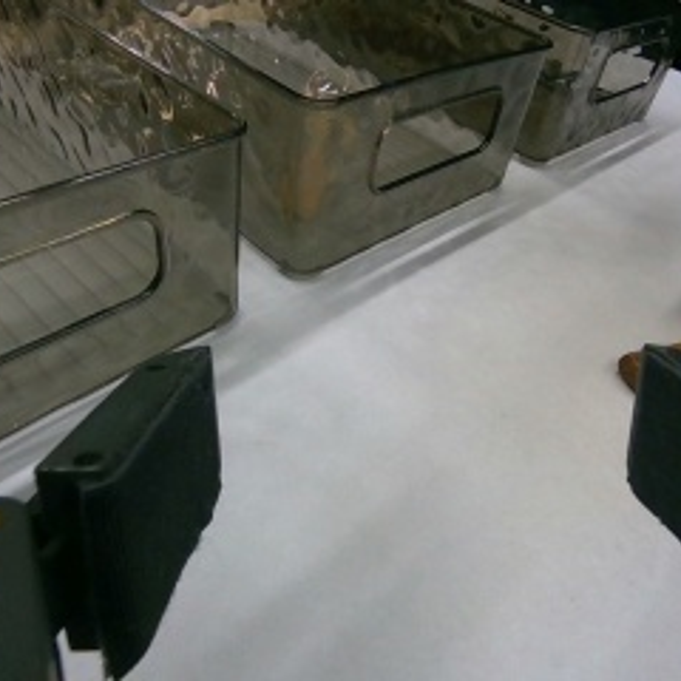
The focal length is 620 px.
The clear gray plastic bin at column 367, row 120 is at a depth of 22.1 cm.
